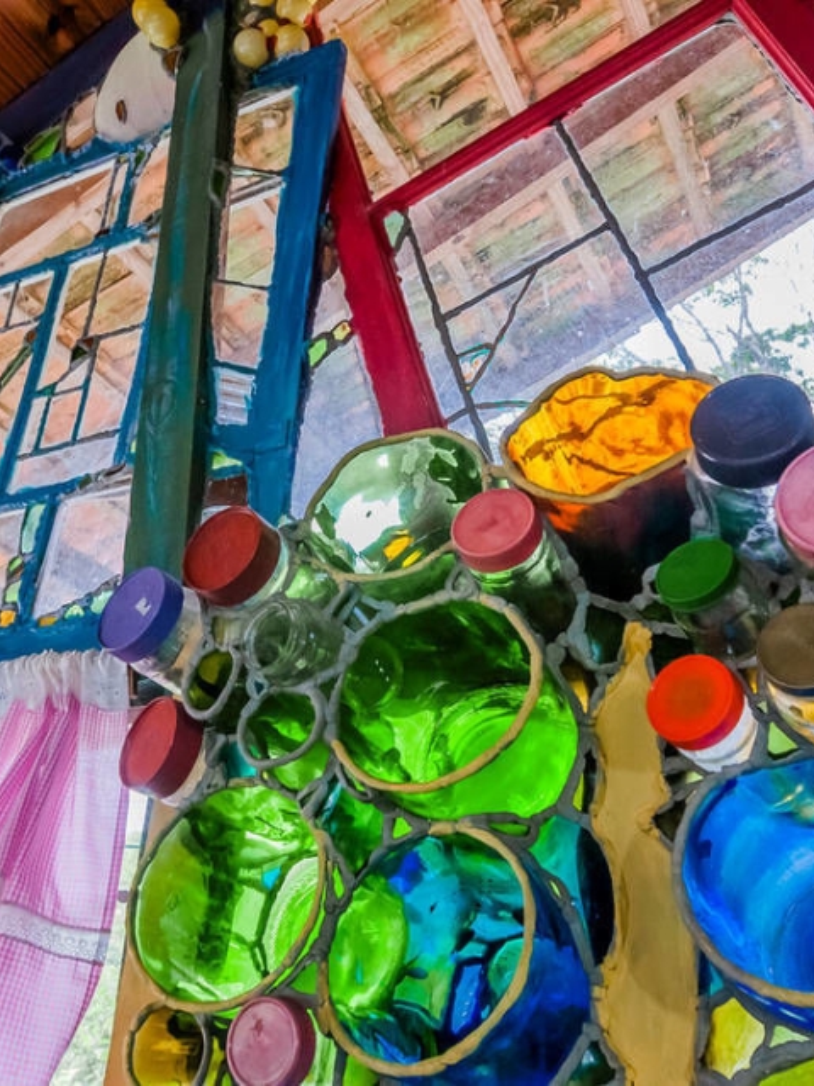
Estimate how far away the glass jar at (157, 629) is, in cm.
97.6
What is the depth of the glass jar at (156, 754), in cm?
94.6
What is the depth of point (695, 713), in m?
0.660
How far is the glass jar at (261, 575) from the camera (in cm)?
96.7
